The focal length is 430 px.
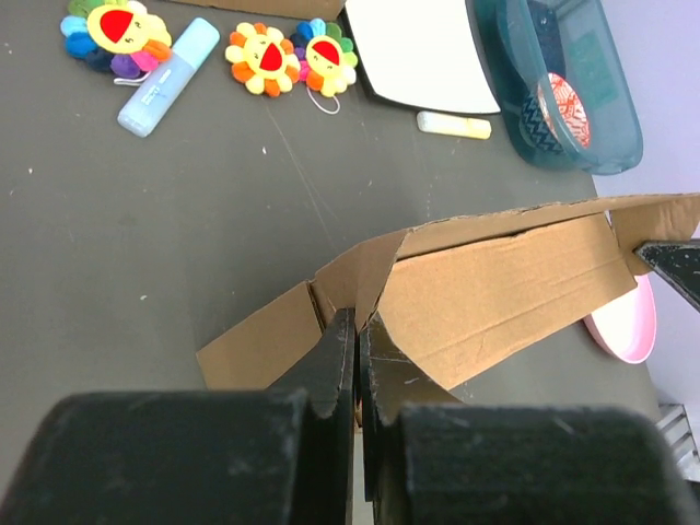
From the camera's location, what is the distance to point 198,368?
304 millimetres

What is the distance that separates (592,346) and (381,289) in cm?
57.0

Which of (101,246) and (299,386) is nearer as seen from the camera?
(299,386)

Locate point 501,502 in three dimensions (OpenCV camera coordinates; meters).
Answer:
(0.010, 0.016, 0.029)

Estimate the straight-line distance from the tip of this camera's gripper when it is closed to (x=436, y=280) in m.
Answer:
0.06

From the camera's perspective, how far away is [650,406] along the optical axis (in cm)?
64.7

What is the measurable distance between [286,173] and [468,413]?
365 millimetres

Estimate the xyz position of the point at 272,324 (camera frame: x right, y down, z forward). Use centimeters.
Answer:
(-3.9, 2.9, 20.1)

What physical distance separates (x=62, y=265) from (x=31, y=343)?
51 millimetres

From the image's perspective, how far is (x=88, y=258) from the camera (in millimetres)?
280

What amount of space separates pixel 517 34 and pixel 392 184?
0.973 ft

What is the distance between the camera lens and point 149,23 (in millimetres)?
320

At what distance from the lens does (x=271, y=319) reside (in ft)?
0.66

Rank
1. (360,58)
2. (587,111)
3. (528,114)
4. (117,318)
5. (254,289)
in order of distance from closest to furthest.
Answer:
(117,318)
(254,289)
(360,58)
(528,114)
(587,111)

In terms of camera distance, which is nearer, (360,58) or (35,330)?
(35,330)

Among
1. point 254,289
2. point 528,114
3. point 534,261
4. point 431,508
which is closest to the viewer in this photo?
point 431,508

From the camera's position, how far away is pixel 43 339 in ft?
0.84

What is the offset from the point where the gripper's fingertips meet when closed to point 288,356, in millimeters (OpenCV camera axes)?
(-32, 23, 46)

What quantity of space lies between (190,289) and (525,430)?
31.1cm

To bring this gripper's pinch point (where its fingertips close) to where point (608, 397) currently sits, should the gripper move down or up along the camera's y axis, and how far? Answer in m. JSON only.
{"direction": "down", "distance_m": 0.167}

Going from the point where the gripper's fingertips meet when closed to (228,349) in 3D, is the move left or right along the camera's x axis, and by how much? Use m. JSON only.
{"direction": "left", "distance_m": 0.077}

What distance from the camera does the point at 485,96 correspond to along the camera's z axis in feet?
1.79

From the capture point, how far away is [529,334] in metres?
0.23

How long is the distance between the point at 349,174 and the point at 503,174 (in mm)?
251

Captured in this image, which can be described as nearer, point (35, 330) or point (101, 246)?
point (35, 330)

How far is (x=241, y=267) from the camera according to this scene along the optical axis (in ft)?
1.11

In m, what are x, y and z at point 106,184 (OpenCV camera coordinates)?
(-0.175, -0.055, 0.297)
